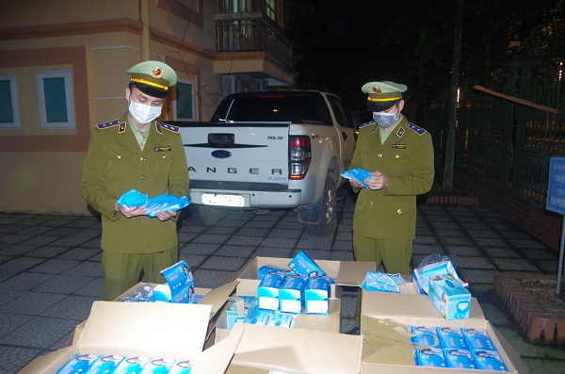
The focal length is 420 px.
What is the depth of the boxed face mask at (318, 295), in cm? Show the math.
Edges: (317, 276), (317, 314)
Real size: about 17.3 cm
Apparent size = 314 - 276 = 38 px
Depth = focal length * real size / apparent size = 420 * 17.3 / 38 = 191.2 cm
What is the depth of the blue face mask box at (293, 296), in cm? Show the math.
Edges: (295, 274), (288, 313)
Real size: about 17.9 cm
Apparent size = sqrt((295 - 288)^2 + (313 - 274)^2) = 40 px
Depth = focal length * real size / apparent size = 420 * 17.9 / 40 = 187.9 cm
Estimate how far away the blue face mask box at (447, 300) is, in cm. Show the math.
Edges: (449, 275), (449, 320)
Real size: about 20.3 cm
Apparent size = 320 - 275 = 45 px
Depth = focal length * real size / apparent size = 420 * 20.3 / 45 = 189.5 cm
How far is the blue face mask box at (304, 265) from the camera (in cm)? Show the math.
Edges: (298, 252), (324, 276)
Real size: about 17.9 cm
Apparent size = sqrt((324 - 298)^2 + (276 - 252)^2) = 35 px
Depth = focal length * real size / apparent size = 420 * 17.9 / 35 = 214.8 cm
